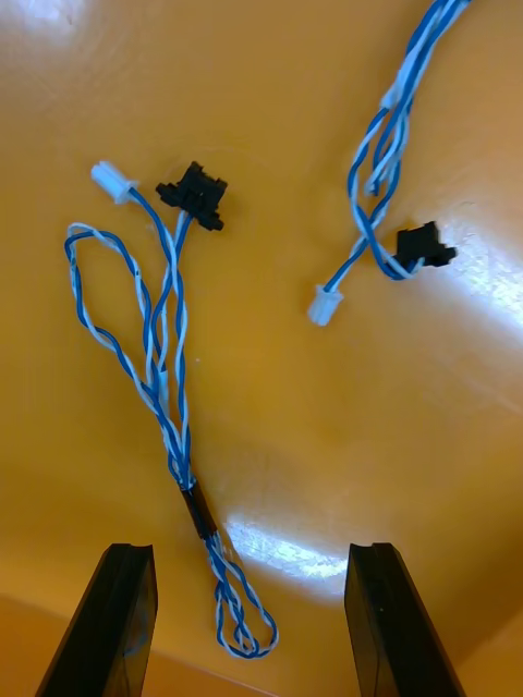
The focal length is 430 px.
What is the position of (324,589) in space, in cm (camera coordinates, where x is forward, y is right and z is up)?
(13.7, 2.3, -7.7)

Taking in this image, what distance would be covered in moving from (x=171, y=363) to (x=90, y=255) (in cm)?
3.2

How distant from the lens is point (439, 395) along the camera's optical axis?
0.115 metres

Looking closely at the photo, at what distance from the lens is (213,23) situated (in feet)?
0.276

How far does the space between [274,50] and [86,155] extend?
0.146 ft

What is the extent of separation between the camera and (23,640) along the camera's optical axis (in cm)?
12.8

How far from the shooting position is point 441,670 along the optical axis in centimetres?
6.9

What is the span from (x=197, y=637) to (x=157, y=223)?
5.22 inches

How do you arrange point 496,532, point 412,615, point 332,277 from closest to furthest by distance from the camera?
point 412,615 → point 332,277 → point 496,532

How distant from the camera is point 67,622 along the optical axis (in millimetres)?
136

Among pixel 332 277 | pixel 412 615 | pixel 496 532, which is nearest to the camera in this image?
pixel 412 615

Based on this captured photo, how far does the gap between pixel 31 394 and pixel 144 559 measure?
0.165ft

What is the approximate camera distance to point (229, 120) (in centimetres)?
9.0

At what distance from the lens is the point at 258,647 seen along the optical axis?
138 millimetres

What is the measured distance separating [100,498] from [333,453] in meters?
0.067

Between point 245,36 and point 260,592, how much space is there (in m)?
0.149

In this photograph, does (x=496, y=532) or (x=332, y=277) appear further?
(x=496, y=532)

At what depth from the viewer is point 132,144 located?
0.298ft

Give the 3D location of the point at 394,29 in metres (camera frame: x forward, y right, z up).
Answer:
(0.086, 0.029, 0.064)

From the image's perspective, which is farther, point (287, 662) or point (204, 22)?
point (287, 662)

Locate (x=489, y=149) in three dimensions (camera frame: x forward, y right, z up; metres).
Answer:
(0.094, 0.053, 0.044)

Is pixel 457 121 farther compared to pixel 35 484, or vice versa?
pixel 35 484

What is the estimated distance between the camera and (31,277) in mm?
99
